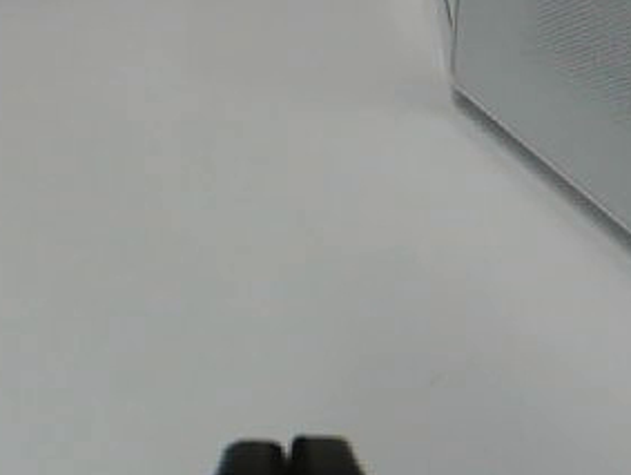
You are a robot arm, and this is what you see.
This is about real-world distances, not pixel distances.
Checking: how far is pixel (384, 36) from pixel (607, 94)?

About 0.174 meters

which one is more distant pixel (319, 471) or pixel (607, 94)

Pixel (607, 94)

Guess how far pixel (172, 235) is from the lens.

About 0.499 meters

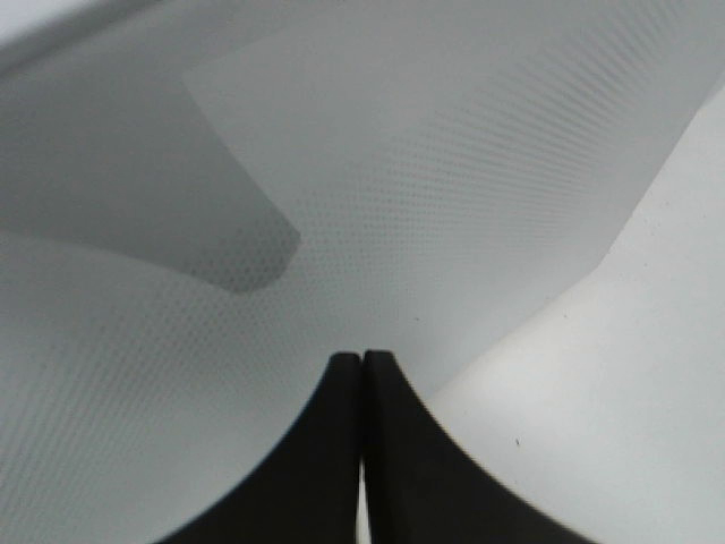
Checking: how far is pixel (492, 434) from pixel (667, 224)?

About 0.178 meters

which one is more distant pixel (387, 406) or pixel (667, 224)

Pixel (667, 224)

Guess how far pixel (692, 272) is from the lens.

About 0.334 meters

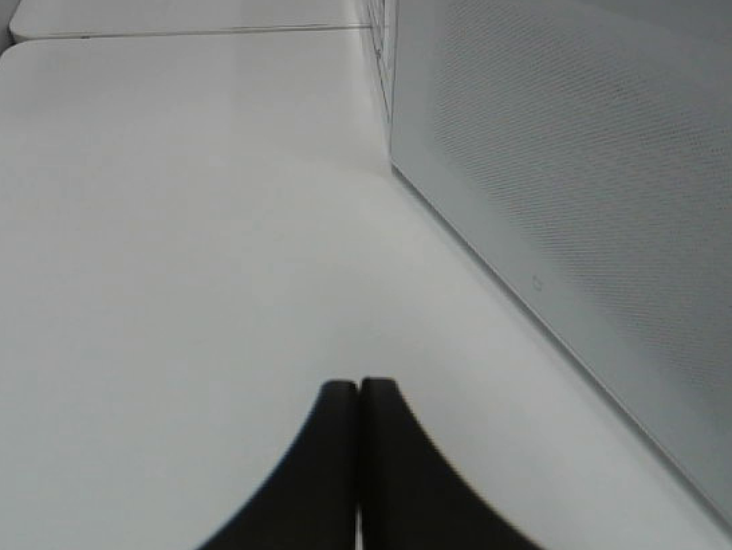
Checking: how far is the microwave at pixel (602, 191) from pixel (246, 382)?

About 0.232 meters

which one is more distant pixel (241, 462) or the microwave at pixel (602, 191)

Pixel (241, 462)

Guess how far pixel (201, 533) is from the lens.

About 0.349 meters

